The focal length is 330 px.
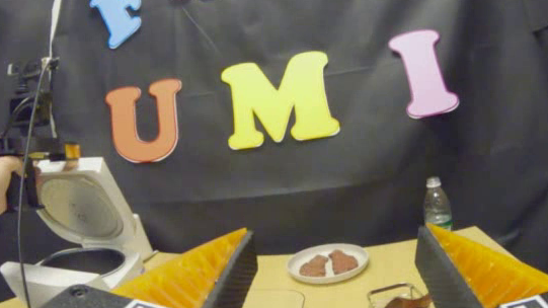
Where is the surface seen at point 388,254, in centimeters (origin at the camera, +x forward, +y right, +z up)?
(77.4, 28.1, -30.6)

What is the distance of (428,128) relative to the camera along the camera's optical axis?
0.953 meters

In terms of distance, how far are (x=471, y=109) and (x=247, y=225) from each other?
0.844 m

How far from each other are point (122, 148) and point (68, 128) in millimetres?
278

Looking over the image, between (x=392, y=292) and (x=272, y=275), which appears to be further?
(x=272, y=275)

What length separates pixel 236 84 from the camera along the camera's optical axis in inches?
41.73

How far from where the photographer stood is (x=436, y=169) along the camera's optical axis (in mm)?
953

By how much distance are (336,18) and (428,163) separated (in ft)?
2.084

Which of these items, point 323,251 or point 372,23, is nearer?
point 323,251

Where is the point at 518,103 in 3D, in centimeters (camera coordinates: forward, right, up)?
(84.2, 79.4, 15.7)

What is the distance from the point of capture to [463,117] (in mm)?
919

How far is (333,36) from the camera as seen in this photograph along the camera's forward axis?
3.329 ft

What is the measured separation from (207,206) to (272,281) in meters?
0.414

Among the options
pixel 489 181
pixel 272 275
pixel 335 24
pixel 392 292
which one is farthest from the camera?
pixel 335 24

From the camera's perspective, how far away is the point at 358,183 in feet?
3.275

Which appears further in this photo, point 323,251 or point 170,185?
point 170,185

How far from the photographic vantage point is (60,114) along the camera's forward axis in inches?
43.73

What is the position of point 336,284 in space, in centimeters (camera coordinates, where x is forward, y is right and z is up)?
(67.8, 12.7, -33.9)

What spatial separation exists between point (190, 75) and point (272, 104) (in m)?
0.318

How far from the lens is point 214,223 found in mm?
1064

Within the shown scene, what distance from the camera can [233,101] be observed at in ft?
3.494

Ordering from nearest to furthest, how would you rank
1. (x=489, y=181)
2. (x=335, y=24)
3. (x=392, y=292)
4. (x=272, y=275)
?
(x=392, y=292) < (x=272, y=275) < (x=489, y=181) < (x=335, y=24)

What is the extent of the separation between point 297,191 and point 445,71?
0.651m
